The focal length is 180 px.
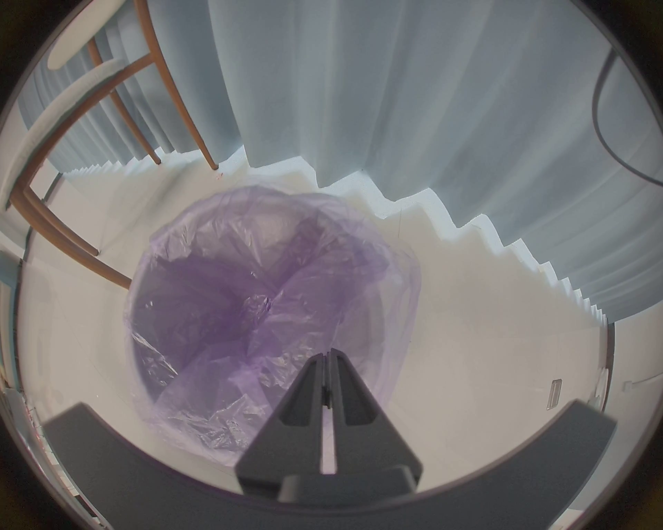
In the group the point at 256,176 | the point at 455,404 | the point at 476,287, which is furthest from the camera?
the point at 256,176

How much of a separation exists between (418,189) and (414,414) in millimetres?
529

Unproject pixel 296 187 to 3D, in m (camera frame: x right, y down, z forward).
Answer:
(-0.094, -0.211, 0.459)

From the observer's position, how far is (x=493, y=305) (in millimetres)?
374

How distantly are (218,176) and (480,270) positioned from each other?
0.821 m

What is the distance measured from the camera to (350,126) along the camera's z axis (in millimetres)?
296

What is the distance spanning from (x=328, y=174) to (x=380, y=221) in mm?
172

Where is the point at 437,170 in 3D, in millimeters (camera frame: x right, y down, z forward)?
(262, -230, 368)

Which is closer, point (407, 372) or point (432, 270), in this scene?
point (407, 372)

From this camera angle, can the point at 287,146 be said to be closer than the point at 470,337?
No

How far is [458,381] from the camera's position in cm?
31.0

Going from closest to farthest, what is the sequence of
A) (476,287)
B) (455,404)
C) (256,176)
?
(455,404) → (476,287) → (256,176)

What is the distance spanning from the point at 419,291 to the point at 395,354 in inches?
5.83

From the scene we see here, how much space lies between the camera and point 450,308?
371 millimetres

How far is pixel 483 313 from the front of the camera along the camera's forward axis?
0.367 m

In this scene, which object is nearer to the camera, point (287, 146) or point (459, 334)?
point (459, 334)

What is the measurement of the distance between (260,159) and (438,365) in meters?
0.679

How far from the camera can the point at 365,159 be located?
41.5 centimetres

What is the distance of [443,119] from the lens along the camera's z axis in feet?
0.660

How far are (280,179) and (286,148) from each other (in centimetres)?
8.6

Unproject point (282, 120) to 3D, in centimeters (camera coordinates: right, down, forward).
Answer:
(-11.4, -34.4, 34.9)

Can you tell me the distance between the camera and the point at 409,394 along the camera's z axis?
0.995 ft

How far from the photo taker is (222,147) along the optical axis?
1.391 ft
